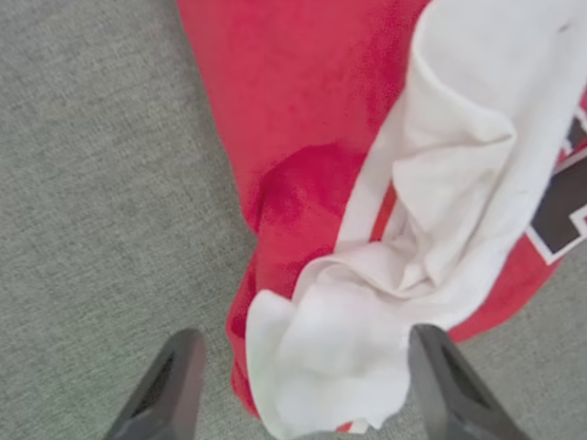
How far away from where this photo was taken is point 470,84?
4.12 inches

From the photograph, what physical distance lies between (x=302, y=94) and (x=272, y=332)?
0.054 m

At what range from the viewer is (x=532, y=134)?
10.6 centimetres

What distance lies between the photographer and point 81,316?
0.147 m

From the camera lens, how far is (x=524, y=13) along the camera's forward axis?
102 millimetres

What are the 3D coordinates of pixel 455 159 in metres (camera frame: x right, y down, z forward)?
(0.033, -0.012, 0.107)

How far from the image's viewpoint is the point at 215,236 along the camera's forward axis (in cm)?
15.1

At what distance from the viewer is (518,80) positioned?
0.104 metres

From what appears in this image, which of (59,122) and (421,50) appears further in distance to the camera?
(59,122)

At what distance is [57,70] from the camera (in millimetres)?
144

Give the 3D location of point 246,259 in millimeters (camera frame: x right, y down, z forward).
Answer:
(-14, 12, 153)

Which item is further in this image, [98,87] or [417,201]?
[98,87]

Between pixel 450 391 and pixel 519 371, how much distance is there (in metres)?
0.116

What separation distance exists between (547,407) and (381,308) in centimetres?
11.3

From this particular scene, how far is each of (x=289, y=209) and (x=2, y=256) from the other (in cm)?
8.2

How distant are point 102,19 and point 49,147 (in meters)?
0.037

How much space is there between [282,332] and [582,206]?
0.091m

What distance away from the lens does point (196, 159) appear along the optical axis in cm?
14.9

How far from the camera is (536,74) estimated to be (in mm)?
104

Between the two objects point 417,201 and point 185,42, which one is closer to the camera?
point 417,201

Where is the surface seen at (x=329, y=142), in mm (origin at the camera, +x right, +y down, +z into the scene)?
(8, -17, 119)
